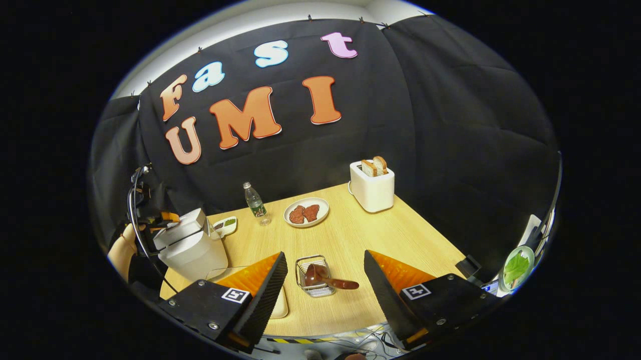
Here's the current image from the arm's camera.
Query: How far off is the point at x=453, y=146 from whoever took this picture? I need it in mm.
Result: 587
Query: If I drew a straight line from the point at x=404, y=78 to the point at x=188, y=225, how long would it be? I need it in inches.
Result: 54.3
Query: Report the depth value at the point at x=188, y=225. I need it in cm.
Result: 39.2
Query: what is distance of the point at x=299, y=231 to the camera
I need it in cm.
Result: 56.4
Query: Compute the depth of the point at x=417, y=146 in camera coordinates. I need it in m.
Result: 0.856
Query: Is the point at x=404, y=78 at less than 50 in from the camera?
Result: yes
